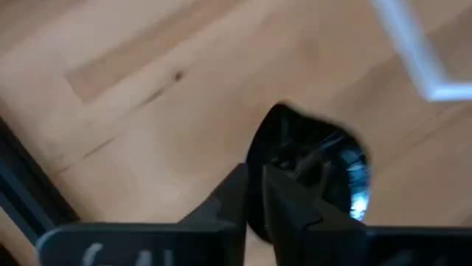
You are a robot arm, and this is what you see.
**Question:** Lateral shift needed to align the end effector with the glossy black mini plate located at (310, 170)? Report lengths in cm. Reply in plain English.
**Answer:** The sideways correction needed to align the end effector with the glossy black mini plate located at (310, 170) is 5 centimeters to the right.

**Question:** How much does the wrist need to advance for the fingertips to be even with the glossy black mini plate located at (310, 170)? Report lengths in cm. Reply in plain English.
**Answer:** To be level with the glossy black mini plate located at (310, 170), the gripper must still advance 7 centimeters.

